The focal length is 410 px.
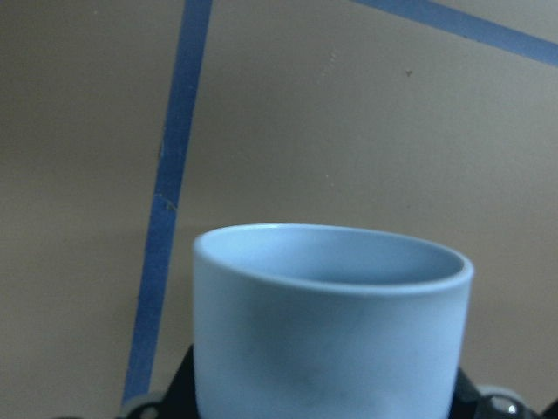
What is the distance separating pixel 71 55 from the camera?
0.475ft

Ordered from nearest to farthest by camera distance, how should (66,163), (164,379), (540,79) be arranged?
1. (66,163)
2. (164,379)
3. (540,79)

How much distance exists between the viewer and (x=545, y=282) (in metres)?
0.212

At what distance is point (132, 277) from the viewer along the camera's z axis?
162 mm

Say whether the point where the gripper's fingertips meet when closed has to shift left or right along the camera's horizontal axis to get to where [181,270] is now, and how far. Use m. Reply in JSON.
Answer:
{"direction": "left", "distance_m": 0.053}

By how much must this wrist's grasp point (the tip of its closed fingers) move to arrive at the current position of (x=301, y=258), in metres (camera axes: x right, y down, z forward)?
(-0.003, -0.038, 0.011)

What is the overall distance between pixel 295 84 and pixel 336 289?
94 mm

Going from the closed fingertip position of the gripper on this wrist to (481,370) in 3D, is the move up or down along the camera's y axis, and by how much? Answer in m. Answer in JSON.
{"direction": "down", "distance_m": 0.026}

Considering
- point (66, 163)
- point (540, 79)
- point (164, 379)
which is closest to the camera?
point (66, 163)

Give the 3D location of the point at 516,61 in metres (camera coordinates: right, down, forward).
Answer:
(0.110, -0.069, 0.187)

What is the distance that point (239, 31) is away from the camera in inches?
6.18

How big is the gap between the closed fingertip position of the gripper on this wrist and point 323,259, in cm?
4.0

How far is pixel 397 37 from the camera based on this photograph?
17.2 cm

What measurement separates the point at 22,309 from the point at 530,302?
0.237 m

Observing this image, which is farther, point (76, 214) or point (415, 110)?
point (415, 110)

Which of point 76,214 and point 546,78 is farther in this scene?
point 546,78

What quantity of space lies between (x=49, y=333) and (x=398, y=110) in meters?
0.170

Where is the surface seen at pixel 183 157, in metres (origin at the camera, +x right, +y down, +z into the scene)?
(-0.038, -0.021, 0.159)

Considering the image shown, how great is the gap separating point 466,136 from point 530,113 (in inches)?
1.45

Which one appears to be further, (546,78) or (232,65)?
(546,78)

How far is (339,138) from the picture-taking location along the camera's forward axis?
17.3 cm

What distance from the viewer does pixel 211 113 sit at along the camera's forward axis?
0.159 meters

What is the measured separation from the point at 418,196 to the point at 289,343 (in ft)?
0.358

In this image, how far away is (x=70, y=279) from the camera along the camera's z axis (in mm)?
157

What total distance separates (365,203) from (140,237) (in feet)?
0.317

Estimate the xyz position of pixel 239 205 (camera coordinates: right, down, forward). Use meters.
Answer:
(-0.017, -0.002, 0.168)

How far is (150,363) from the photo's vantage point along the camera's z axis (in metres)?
0.169
